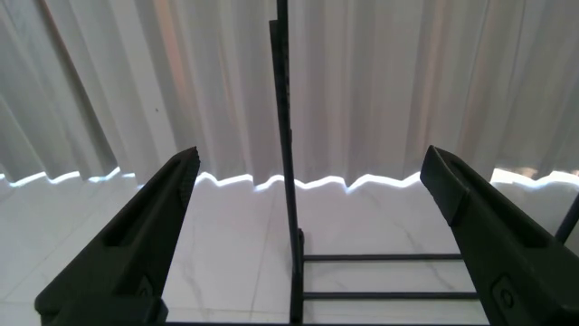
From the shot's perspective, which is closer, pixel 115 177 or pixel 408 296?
pixel 408 296

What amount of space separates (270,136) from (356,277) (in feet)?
2.290

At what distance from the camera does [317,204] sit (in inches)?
48.23

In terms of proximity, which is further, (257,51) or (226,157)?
(226,157)

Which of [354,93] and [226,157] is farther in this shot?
[226,157]

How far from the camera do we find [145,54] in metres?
1.161

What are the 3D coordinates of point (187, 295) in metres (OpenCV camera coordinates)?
(-0.304, 0.394, 0.884)

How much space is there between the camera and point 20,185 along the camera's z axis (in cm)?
146.6

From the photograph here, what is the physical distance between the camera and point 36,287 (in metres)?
0.938

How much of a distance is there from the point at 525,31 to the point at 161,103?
1.419 m

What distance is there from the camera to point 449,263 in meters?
0.934

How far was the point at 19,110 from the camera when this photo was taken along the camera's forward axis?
53.58 inches

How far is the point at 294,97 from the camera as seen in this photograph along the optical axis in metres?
1.215

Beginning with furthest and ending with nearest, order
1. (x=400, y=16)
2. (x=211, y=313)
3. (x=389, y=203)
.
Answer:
(x=389, y=203)
(x=400, y=16)
(x=211, y=313)

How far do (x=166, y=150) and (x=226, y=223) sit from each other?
500 mm

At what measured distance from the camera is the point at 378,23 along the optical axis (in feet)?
3.446

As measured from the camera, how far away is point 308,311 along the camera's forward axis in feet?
2.697

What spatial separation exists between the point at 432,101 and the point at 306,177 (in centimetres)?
62.7

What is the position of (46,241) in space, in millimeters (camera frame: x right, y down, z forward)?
(-932, 292, 1119)

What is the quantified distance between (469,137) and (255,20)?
3.276ft

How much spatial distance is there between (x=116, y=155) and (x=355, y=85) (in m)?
1.192

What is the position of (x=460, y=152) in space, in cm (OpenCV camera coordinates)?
(74.4, -5.5, 126.9)

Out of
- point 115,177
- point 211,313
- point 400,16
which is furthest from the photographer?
point 115,177
